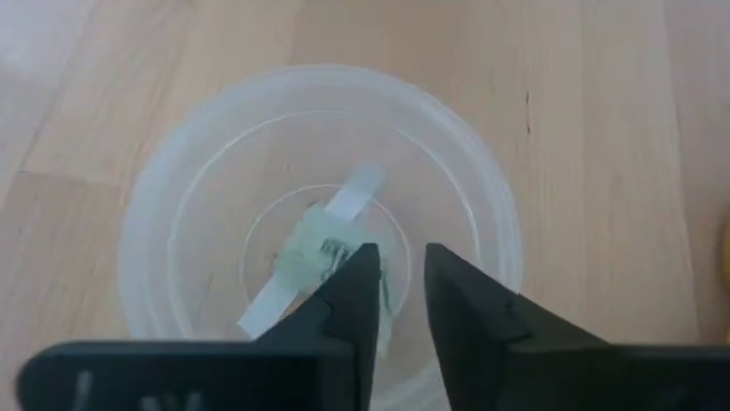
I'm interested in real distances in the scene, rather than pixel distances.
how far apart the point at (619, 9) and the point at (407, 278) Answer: The distance is about 7.3 in.
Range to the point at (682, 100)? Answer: About 7.6 in from the camera.
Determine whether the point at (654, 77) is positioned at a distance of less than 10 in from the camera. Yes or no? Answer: yes
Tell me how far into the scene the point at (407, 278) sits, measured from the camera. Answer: The camera is 5.9 in from the point at (407, 278).
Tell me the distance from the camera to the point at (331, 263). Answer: Approximately 5.7 in.
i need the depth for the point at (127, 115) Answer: 6.4 in from the camera.
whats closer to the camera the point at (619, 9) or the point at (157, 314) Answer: The point at (157, 314) is nearer the lens.
